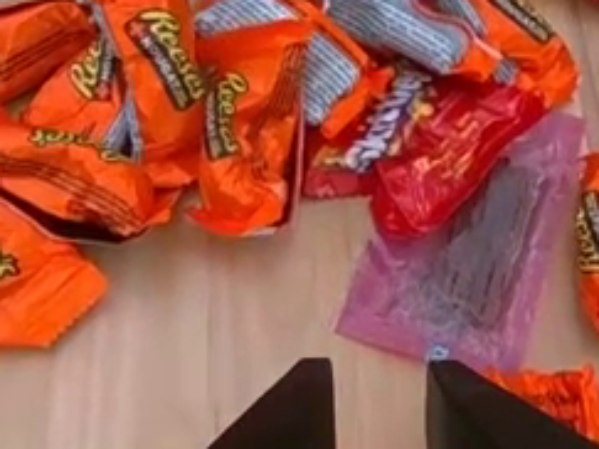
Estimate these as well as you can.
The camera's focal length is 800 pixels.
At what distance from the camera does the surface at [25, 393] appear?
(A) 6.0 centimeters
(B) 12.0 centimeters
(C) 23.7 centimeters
C
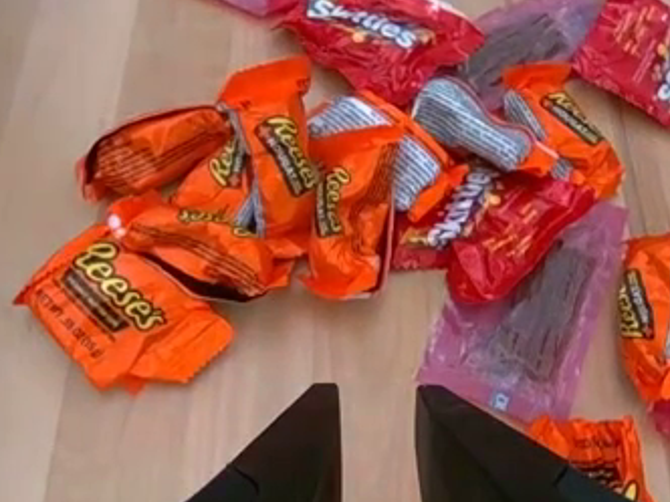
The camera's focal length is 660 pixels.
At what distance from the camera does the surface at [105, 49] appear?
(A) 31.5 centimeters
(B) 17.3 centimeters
A
